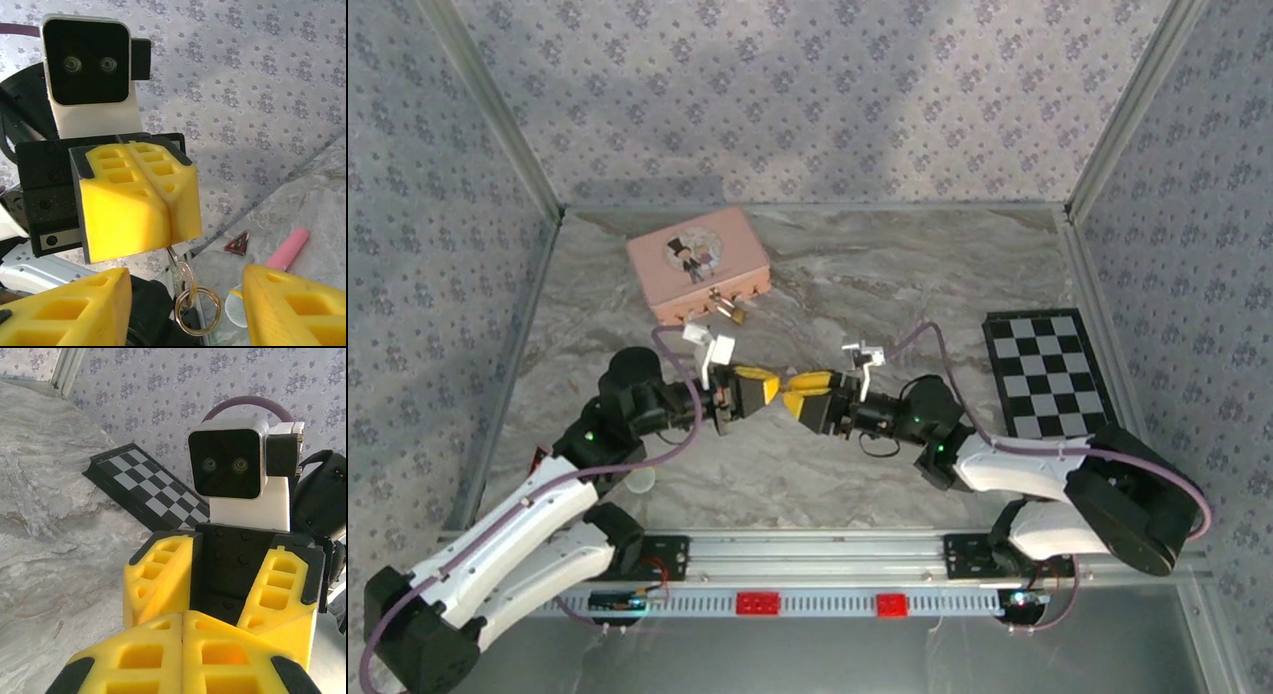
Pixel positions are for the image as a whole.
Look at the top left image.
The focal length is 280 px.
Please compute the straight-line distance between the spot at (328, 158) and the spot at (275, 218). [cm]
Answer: 17.8 centimeters
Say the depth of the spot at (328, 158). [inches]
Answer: 22.7 inches
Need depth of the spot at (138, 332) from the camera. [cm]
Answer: 35.0 centimeters
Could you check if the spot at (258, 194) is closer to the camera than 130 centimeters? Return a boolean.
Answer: True
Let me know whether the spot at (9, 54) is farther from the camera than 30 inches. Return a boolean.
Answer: False
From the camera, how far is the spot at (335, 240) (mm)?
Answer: 389 millimeters
